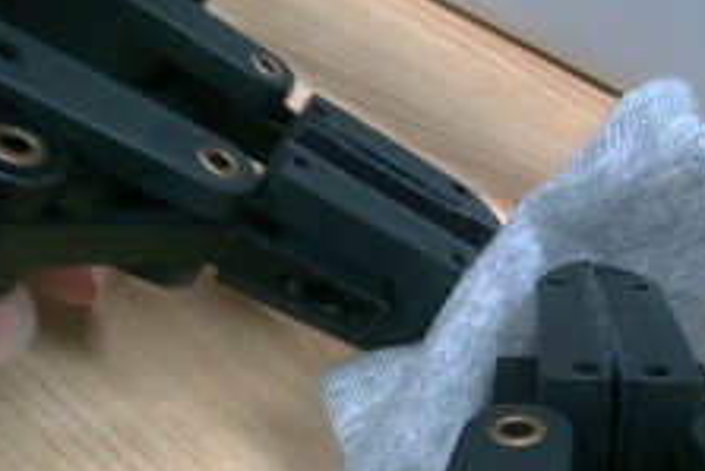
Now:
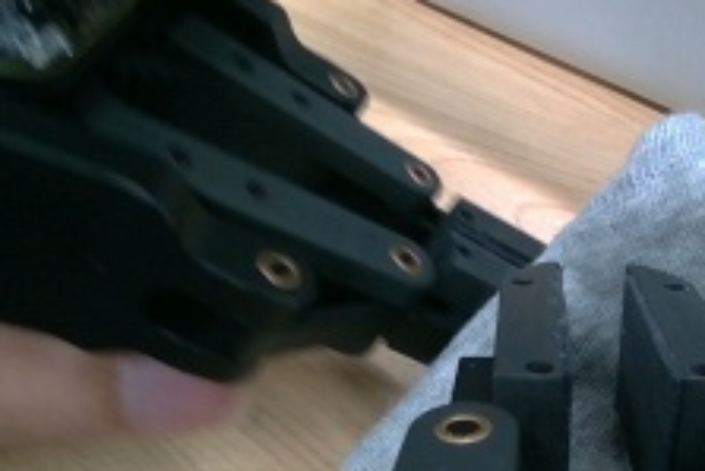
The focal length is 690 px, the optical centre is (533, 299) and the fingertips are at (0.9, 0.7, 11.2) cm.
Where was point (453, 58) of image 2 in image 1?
[351, 6]
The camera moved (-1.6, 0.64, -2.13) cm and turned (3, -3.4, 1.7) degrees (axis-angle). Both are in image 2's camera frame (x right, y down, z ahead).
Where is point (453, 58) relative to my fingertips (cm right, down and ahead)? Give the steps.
Match in image 1: (351, 6)
Lens distortion: small
Corrected for the turn = (351, 6) rotated by (-3, 3.4, -1.7) degrees = (390, 56)
Parallax in x = 390 − 453 = -63 px
Pixels from centre = 390 − 533 = -143 px
Depth = (focal length × move right − pixels from centre × move ahead) ÷ parallax = (690 × (-1.6) − (-143) × (-2.13)) ÷ (-63) = (-1104 − 304.59) ÷ (-63) = -1408.59 ÷ (-63) = 22.4 cm
Right of the camera = (x − centre x) × depth ÷ focal length = (453 − 533) × 22.4 ÷ 690 = -2.6 cm
Down from the camera = (y − centre y) × depth ÷ focal length = (58 − 299) × 22.4 ÷ 690 = -7.8 cm
Offset = (right, down, depth) − fingertips = (-2.6, -7.8, 22.4) − (0.9, 0.7, 11.2) = (-3.5, -8.5, 11.2) cm
Between the fingers? no
